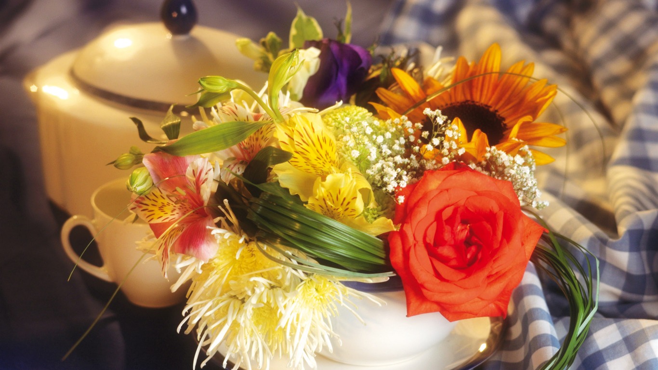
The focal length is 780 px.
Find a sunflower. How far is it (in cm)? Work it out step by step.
Location: (481, 105)
Opposite edges: (379, 88), (566, 129)
Apparent size = sqrt((566 - 379)**2 + (129 - 88)**2) = 191 px
True size ~ 11.2 cm
Depth = focal length * true size / apparent size = 780 * 11.2 / 191 = 45.7 cm
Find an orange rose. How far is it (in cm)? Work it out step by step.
Location: (460, 244)
Opposite edges: (456, 319), (465, 166)
Apparent size = sqrt((465 - 456)**2 + (319 - 166)**2) = 153 px
True size ~ 7.2 cm
Depth = focal length * true size / apparent size = 780 * 7.2 / 153 = 36.7 cm
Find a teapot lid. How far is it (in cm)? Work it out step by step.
Location: (158, 64)
Opposite edges: (70, 70), (248, 59)
Apparent size = sqrt((248 - 70)**2 + (70 - 59)**2) = 178 px
True size ~ 12.2 cm
Depth = focal length * true size / apparent size = 780 * 12.2 / 178 = 53.5 cm
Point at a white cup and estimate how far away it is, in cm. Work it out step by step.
Location: (122, 249)
Opposite edges: (92, 195), (162, 305)
Apparent size = sqrt((162 - 92)**2 + (305 - 195)**2) = 130 px
True size ~ 7.9 cm
Depth = focal length * true size / apparent size = 780 * 7.9 / 130 = 47.4 cm
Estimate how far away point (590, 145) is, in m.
0.589
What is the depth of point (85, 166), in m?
0.532
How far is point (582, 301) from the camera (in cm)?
39.3
